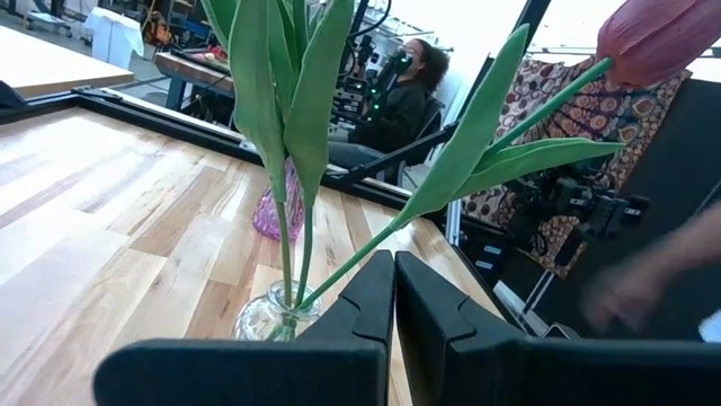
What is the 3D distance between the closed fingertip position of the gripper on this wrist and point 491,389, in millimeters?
64

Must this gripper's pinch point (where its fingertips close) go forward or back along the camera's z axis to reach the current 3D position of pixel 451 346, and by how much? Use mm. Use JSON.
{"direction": "back", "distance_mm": 51}

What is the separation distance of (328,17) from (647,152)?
266.3cm

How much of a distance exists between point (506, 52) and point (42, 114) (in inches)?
27.74

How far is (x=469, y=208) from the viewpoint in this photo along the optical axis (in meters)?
3.60

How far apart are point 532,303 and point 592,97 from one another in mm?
1543

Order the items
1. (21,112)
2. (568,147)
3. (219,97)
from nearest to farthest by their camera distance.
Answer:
(568,147) < (21,112) < (219,97)

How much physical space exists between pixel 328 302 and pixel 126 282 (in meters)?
0.20

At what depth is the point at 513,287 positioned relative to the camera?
288.7 centimetres

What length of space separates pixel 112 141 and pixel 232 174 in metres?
0.19

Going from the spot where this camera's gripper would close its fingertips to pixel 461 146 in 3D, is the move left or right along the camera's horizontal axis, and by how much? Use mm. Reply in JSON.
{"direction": "right", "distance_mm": 36}

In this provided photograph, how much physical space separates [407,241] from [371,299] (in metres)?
0.62

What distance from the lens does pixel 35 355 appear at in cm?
24.4

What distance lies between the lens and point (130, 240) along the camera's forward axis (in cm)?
38.3

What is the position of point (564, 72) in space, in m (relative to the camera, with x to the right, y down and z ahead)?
(1.654, -1.086, 2.960)

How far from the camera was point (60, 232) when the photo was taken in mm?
353

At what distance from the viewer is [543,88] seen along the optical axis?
318.3cm

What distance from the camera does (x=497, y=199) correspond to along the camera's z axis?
3.28 metres

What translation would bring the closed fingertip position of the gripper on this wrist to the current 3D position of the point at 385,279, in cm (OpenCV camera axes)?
(-0.5, -0.2, -2.6)

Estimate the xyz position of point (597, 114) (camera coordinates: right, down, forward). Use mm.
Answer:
(1623, -629, 2499)

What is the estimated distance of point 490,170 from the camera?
0.18m

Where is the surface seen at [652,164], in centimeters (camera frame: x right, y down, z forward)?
(168.9, -24.2, 210.2)

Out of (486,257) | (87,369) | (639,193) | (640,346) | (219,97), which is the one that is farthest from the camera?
(639,193)

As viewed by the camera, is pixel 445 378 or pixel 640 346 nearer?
pixel 640 346

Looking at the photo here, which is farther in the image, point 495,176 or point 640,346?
point 495,176

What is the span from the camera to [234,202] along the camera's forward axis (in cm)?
55.7

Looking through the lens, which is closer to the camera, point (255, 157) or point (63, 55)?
point (255, 157)
